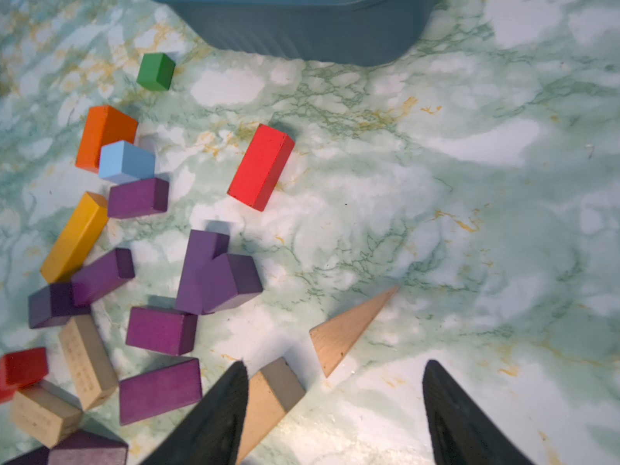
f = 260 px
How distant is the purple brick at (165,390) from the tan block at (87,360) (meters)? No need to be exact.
0.09 meters

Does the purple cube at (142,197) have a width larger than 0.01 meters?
Yes

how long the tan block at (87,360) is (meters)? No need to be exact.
0.08 meters

